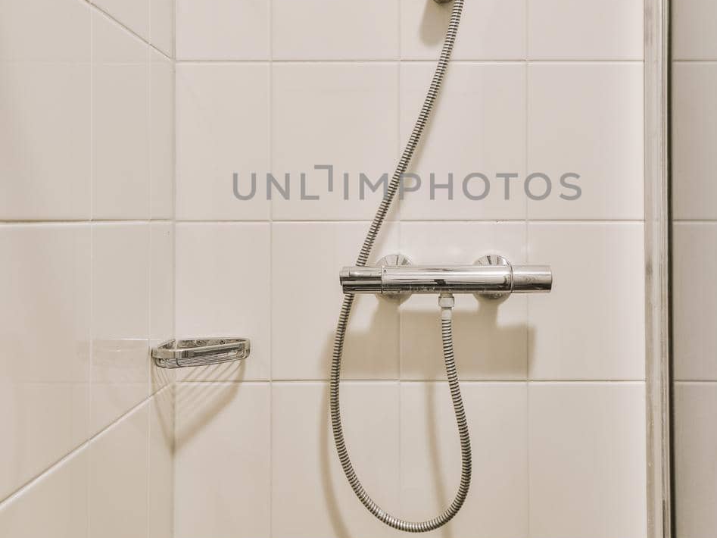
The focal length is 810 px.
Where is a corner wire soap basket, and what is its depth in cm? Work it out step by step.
Location: (199, 351)
Opposite edges: (151, 356), (248, 348)
Size in pixels = √((248 − 151)² + (356 − 348)²) = 97 px
Actual size ≈ 12.4 cm
Distance from the camera = focal length × actual size / size in pixels = 810 × 12.4 / 97 = 103.5 cm
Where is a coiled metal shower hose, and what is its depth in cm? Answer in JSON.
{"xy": [446, 301], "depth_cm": 102.7}
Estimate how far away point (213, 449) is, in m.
1.097
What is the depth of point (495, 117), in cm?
111.1
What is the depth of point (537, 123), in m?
1.114
